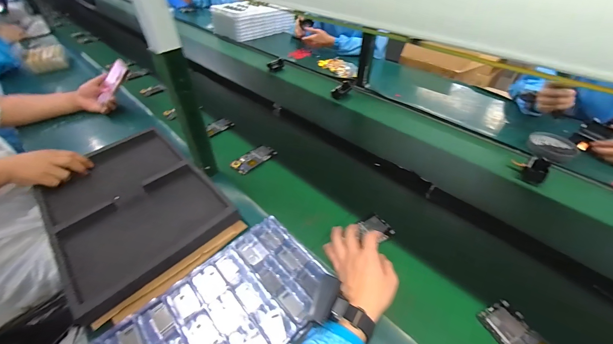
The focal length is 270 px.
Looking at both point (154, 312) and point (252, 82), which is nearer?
point (154, 312)

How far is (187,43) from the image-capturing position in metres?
1.353

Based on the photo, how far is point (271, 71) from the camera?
3.732 feet

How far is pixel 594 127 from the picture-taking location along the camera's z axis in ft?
2.480

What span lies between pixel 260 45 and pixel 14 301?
1.453 m

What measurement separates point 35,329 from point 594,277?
1194 millimetres

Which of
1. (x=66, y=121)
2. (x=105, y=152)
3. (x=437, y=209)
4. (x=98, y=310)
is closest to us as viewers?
(x=98, y=310)

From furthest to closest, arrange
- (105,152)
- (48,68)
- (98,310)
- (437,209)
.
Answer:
(48,68)
(105,152)
(437,209)
(98,310)

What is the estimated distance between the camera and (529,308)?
0.494m

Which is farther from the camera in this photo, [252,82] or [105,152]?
[252,82]

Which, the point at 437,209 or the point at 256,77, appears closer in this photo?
the point at 437,209

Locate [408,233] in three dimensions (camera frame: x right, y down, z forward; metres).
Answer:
(0.246, 0.148, 0.637)

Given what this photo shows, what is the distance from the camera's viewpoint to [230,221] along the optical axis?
553mm

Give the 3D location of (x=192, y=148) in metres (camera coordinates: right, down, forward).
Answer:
(-0.255, -0.052, 0.595)

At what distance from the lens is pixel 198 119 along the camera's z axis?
568 mm

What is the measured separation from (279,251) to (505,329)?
39.6 centimetres

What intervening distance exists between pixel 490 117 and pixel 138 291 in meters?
1.169

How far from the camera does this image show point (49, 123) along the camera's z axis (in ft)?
2.847

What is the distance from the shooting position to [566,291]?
471 mm

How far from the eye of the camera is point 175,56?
0.469 meters

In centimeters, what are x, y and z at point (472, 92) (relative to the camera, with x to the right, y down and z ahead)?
(62.5, -29.9, 100.1)

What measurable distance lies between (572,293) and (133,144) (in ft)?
3.443

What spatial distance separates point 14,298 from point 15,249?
0.129 m
